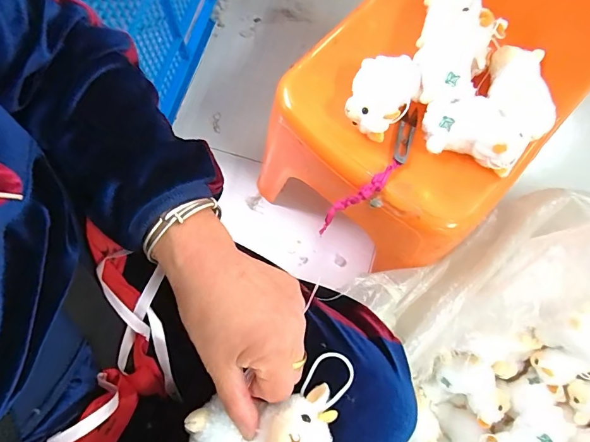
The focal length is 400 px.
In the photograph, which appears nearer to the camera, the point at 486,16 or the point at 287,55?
the point at 486,16

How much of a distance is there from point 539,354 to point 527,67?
43.7cm

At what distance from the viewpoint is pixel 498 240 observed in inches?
23.29

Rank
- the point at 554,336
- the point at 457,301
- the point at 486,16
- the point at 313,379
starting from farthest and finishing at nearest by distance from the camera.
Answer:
the point at 554,336
the point at 457,301
the point at 486,16
the point at 313,379

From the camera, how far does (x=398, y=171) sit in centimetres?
51.6

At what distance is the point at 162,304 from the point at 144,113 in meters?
0.161

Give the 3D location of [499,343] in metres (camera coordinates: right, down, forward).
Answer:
(0.319, 0.191, 0.632)

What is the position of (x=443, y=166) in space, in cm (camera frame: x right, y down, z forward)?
(19.6, -7.2, 53.2)

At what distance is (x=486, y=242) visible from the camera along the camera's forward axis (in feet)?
1.978

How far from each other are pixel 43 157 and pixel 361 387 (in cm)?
30.9

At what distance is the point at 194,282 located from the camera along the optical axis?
10.73 inches

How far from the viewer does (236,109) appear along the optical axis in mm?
902

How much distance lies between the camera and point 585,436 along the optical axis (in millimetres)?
606

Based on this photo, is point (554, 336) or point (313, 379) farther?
point (554, 336)

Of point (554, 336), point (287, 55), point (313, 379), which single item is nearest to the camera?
point (313, 379)

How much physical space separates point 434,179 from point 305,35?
59.1cm

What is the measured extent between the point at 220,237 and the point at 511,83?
1.438 feet

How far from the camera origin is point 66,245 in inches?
12.17

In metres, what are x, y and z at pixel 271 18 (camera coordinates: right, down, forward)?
(-0.055, -0.480, 0.961)

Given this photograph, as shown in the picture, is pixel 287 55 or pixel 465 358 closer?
pixel 465 358

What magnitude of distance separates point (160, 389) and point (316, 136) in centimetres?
34.6

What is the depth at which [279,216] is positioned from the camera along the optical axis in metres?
0.840

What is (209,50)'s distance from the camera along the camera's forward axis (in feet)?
3.089
